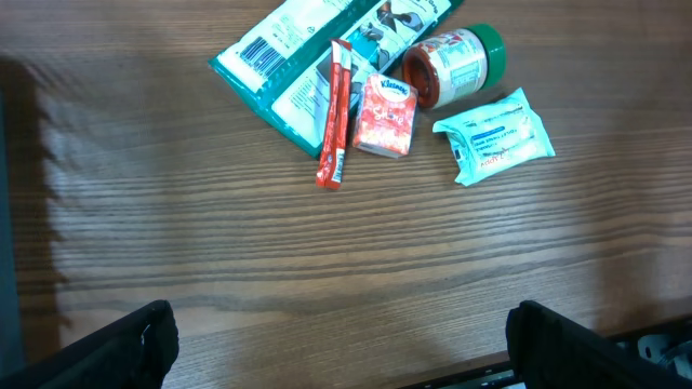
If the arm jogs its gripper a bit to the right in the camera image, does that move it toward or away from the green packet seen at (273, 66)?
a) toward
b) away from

b)

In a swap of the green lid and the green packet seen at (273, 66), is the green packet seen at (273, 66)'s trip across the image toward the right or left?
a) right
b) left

a)

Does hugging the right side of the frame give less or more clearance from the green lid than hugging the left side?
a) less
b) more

a)

